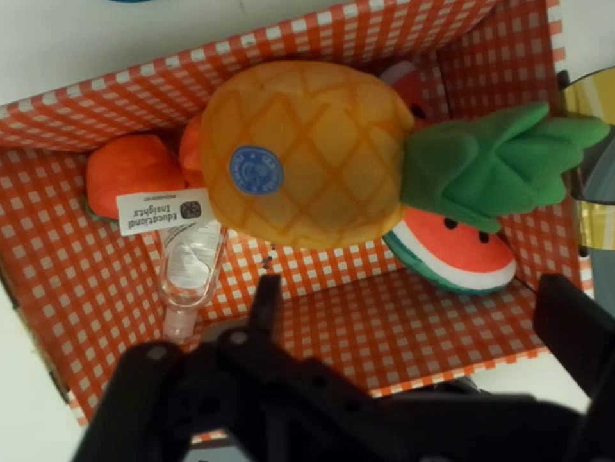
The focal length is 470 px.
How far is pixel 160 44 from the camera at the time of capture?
28.5 centimetres

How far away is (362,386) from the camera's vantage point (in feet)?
0.732

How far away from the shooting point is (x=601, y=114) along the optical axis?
0.633 ft

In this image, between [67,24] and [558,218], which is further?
[67,24]

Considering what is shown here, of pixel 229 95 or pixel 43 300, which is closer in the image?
pixel 229 95

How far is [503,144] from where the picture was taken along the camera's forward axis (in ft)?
0.582

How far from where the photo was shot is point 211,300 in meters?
0.320

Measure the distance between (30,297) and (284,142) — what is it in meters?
0.139

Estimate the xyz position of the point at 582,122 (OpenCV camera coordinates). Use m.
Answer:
(0.109, -0.043, 0.185)

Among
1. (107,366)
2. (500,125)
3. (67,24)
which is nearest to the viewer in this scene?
(500,125)

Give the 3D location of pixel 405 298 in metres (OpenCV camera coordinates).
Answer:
(0.058, 0.040, 0.278)

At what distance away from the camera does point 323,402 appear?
0.086 meters

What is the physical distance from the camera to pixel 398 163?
0.626 feet

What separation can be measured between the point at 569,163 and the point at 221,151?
0.136 meters

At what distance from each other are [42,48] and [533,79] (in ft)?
0.901

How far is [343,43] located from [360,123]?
57mm

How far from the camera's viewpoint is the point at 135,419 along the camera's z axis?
8.9 cm

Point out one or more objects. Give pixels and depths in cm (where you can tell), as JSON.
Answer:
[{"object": "clear container", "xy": [190, 264]}, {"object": "round red-orange fruit", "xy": [133, 171], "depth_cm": 24.7}, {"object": "watermelon slice", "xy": [460, 250], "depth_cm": 24.5}, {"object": "plush pineapple", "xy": [312, 160], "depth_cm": 17.7}]
